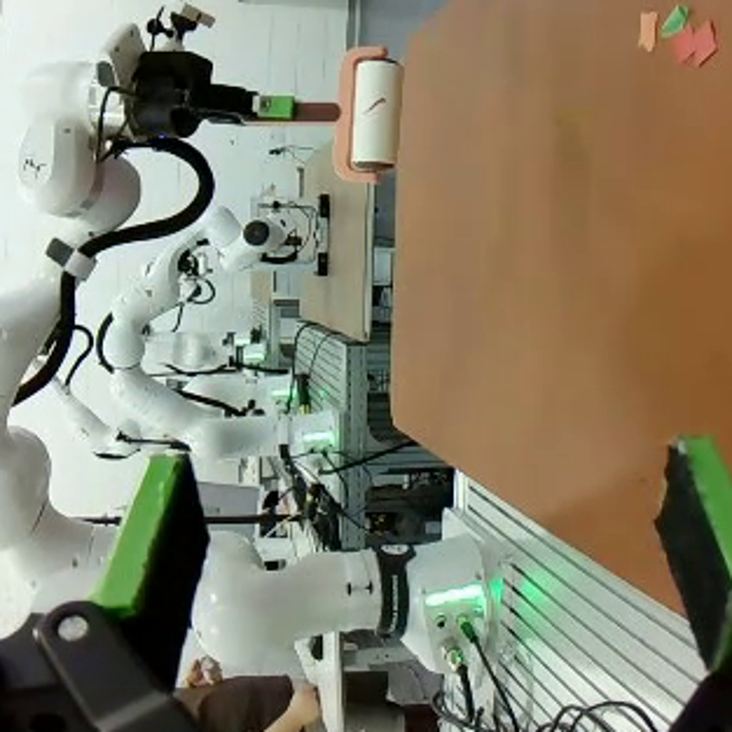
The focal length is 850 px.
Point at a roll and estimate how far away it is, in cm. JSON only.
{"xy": [380, 76], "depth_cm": 82.0}
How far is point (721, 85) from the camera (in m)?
0.549
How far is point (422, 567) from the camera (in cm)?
103.7
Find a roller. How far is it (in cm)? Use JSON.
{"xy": [368, 120], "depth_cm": 82.2}
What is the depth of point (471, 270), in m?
1.065
